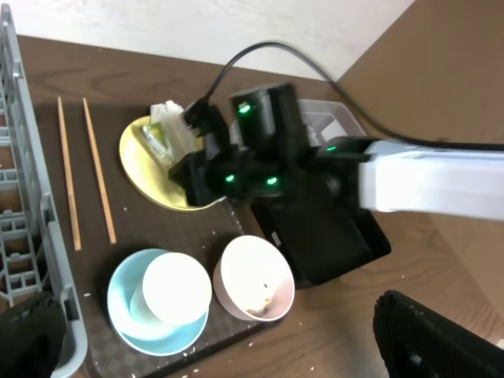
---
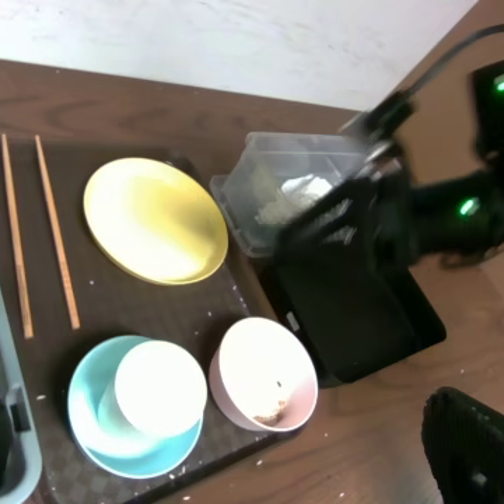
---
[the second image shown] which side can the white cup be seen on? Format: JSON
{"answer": "left"}
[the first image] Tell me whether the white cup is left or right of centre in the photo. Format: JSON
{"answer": "left"}
